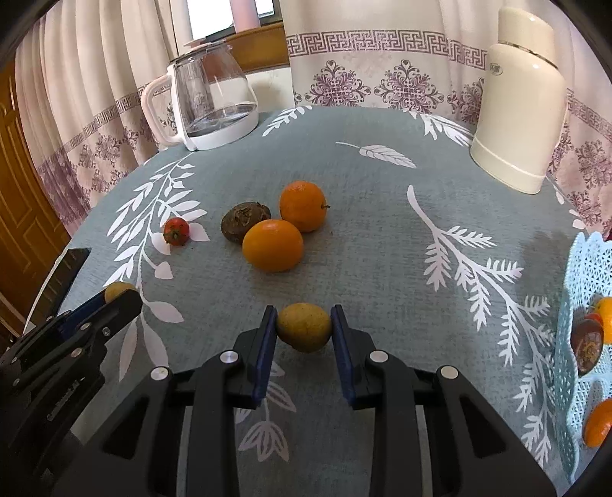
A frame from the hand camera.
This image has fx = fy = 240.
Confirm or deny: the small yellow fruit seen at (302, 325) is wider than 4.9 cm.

no

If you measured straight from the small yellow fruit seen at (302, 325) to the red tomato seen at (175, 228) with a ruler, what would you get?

about 15.4 cm

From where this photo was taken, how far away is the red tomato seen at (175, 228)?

about 19.0 cm

